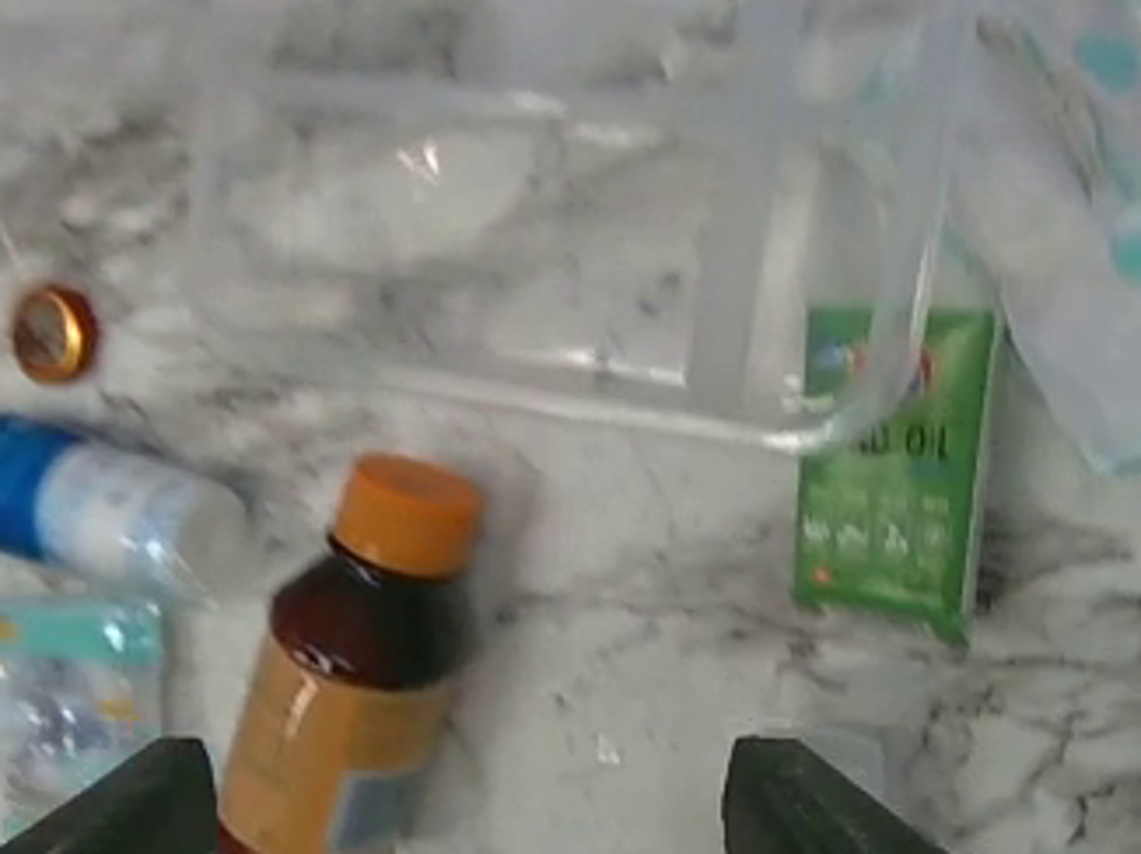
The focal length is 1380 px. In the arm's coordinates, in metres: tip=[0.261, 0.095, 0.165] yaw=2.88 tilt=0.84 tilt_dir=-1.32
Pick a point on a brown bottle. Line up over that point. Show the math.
Brown bottle: at (365, 649)
Where the gripper would land: (814, 573)
Error right in the picture ≈ -0.091 m
Error up in the picture ≈ -0.020 m
Picture right, in the arm's axes = (cos(yaw), sin(yaw)) = (cos(2.88), sin(2.88)) = (-0.966, 0.259)
Picture up, in the arm's axes = (-sin(yaw), cos(yaw)) = (-0.259, -0.966)
Move = error right × picture right + error up × picture up = -0.091 × (-0.966, 0.259) + (-0.020) × (-0.259, -0.966) = (0.093, -0.004) m
Goal = tip + move = (0.261, 0.095) + (0.093, -0.004) = (0.354, 0.091) m
Distance to move = √(0.093² + (-0.004)²) = 0.093 m
Lined up already (within 0.02 m)? 0.093 ≥ 0.02, so no
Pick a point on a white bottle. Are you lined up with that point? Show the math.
White bottle: at (29, 491)
Where the gripper would land: (814, 573)
Error right in the picture ≈ -0.193 m
Error up in the picture ≈ 0.008 m
Picture right, in the arm's axes = (cos(yaw), sin(yaw)) = (cos(2.88), sin(2.88)) = (-0.966, 0.259)
Picture up, in the arm's axes = (-sin(yaw), cos(yaw)) = (-0.259, -0.966)
Move = error right × picture right + error up × picture up = -0.193 × (-0.966, 0.259) + 0.008 × (-0.259, -0.966) = (0.184, -0.058) m
Goal = tip + move = (0.261, 0.095) + (0.184, -0.058) = (0.445, 0.037) m
Distance to move = √(0.184² + (-0.058)²) = 0.193 m
Lined up (within 0.02 m)? 0.193 ≥ 0.02, so no
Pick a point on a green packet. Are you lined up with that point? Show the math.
Green packet: at (887, 502)
Where the gripper would land: (814, 573)
Error right in the picture ≈ 0.014 m
Error up in the picture ≈ 0.014 m
Picture right, in the arm's axes = (cos(yaw), sin(yaw)) = (cos(2.88), sin(2.88)) = (-0.966, 0.259)
Picture up, in the arm's axes = (-sin(yaw), cos(yaw)) = (-0.259, -0.966)
Move = error right × picture right + error up × picture up = 0.014 × (-0.966, 0.259) + 0.014 × (-0.259, -0.966) = (-0.017, -0.010) m
Goal = tip + move = (0.261, 0.095) + (-0.017, -0.010) = (0.244, 0.085) m
Distance to move = √((-0.017)² + (-0.010)²) = 0.01972 m
Lined up (within 0.02 m)? 0.01972 < 0.02, so yes
